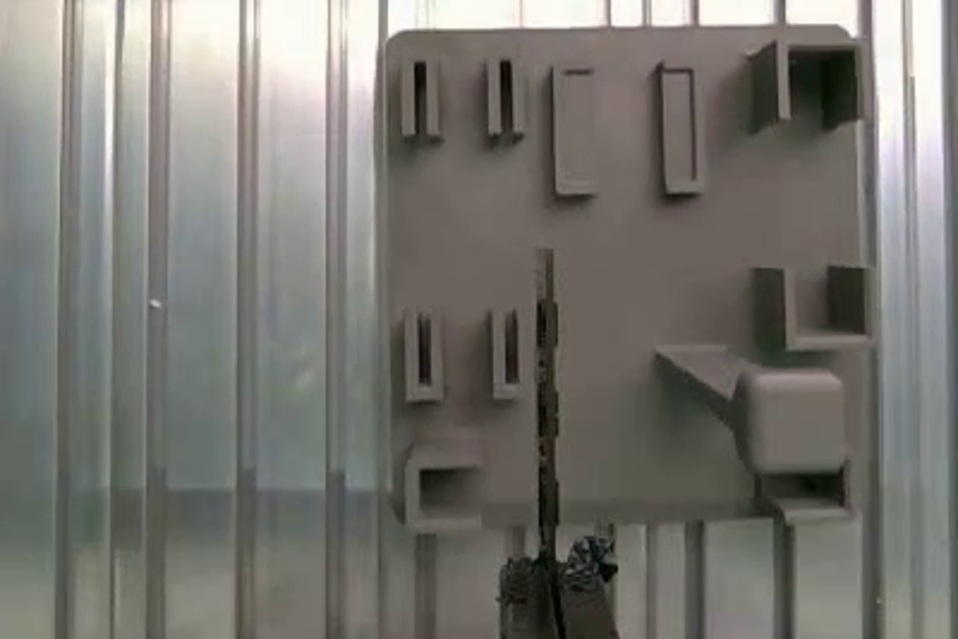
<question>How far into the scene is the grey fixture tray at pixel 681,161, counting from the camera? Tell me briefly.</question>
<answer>Looking through the camera, the grey fixture tray at pixel 681,161 is about 40.9 centimeters away.</answer>
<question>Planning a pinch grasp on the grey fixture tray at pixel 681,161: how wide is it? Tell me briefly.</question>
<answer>The breadth of the grey fixture tray at pixel 681,161 is about 20.1 centimeters.</answer>
